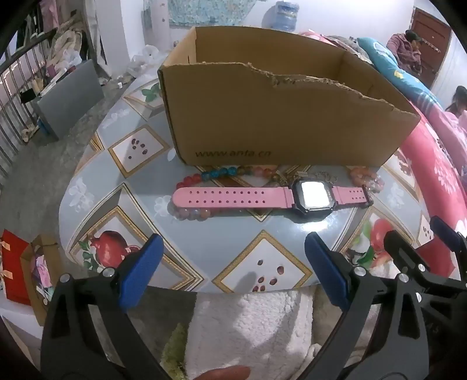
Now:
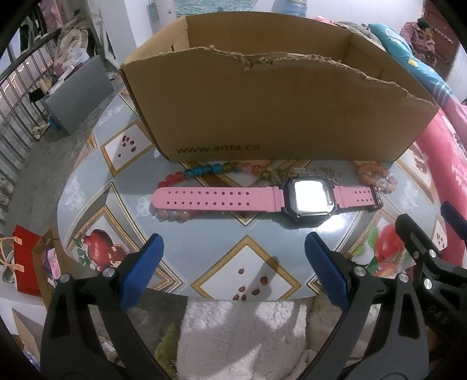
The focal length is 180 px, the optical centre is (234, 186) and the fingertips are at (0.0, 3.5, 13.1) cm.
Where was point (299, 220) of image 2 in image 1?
[307, 215]
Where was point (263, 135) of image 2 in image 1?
[276, 143]
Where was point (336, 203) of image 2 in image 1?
[336, 200]
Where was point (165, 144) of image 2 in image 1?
[185, 147]
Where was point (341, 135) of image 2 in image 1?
[338, 144]
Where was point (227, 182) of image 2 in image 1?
[241, 184]
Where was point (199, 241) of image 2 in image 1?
[219, 237]
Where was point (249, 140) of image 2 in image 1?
[263, 147]
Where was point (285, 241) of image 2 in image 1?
[296, 234]
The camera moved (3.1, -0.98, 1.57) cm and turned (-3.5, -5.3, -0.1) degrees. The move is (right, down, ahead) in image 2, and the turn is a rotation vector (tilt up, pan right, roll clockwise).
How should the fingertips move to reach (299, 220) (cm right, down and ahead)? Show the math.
Same point in image 1: (307, 215)
Lens distortion: too large to triangulate
Depth by eye: about 14.1 cm
Right of the camera: about 5.4 cm
Down from the camera: about 2.8 cm
Offset = (right, down, depth) - fingertips = (5.4, 2.8, 14.1) - (0.0, 3.5, 13.1) = (5.4, -0.7, 1.0) cm
Is that point where the fingertips would close? no
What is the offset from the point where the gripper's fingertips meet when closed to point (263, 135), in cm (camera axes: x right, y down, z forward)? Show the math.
Same point in image 1: (276, 143)
Lens distortion: small
Without the rotation = (276, 143) rotated by (3.5, 5.3, 0.1) degrees = (295, 130)
Disparity in x = 295 - 263 = 32 px
Pixels from centre = 295 - 234 = 61 px
Depth = (focal length * move right - pixels from centre * move ahead) / disparity = (180 * 3.1 - 61 * 1.57) / 32 = (558 - 95.77) / 32 = 462.23 / 32 = 14.4 cm
Right of the camera: about 2.4 cm
Down from the camera: about -4.3 cm
Offset = (right, down, depth) - fingertips = (2.4, -4.3, 14.4) - (0.0, 3.5, 13.1) = (2.4, -7.8, 1.3) cm
Is that point where the fingertips would close? no
